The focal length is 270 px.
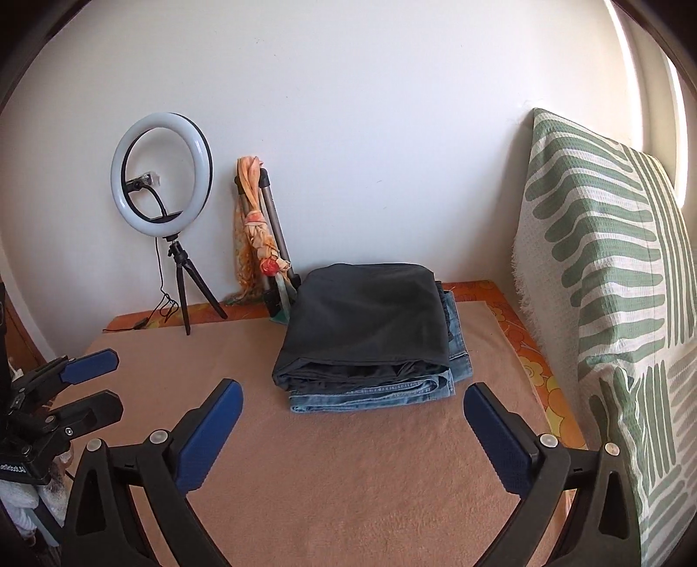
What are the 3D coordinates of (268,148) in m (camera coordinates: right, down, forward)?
(-0.147, -0.273, 0.406)

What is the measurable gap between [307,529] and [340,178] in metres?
0.521

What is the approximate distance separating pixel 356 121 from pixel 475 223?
307 millimetres

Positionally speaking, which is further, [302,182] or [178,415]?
[302,182]

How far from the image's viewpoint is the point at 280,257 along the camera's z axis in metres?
0.477

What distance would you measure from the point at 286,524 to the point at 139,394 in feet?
1.218

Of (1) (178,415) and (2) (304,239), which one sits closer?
(1) (178,415)

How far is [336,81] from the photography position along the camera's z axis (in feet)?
1.108

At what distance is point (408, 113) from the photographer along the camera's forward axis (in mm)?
372

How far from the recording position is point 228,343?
1.537 ft

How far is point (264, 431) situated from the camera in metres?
0.317

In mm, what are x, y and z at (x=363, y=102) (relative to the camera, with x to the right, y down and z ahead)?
(20, -338, 362)

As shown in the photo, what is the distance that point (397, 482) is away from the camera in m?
0.249

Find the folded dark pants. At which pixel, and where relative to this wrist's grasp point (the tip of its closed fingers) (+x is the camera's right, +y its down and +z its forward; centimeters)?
(366,322), offset (1.9, -0.9, 22.9)

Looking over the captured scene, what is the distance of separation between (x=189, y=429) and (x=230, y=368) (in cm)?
38.6

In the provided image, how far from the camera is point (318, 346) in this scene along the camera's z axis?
32.2 cm

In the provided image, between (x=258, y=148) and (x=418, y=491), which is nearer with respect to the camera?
(x=418, y=491)

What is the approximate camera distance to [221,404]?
0.284ft

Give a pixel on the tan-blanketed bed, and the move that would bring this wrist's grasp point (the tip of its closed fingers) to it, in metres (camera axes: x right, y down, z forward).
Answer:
(348, 479), offset (-0.004, 0.165, 0.128)
